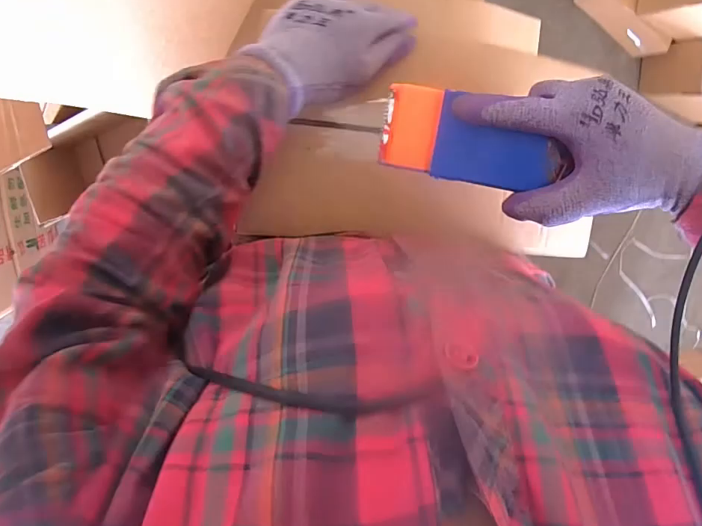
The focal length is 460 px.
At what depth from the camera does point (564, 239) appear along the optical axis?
0.42 m

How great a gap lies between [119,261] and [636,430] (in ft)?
0.89

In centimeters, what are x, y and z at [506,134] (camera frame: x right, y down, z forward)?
(9.8, -8.1, 27.1)

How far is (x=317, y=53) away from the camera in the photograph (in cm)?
28.5

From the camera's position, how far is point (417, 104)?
0.29 m

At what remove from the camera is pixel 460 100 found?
27.4cm

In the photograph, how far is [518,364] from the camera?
189 millimetres

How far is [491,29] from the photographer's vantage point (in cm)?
64.8

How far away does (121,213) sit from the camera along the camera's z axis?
0.23 meters

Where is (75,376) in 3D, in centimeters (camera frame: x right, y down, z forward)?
(-12.5, 5.2, 17.4)

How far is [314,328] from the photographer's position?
19.1 centimetres

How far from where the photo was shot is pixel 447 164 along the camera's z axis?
0.29 m

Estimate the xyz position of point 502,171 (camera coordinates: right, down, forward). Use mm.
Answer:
(96, -58, 278)

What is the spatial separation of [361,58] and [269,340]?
0.21 m

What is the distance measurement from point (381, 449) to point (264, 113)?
0.671 ft
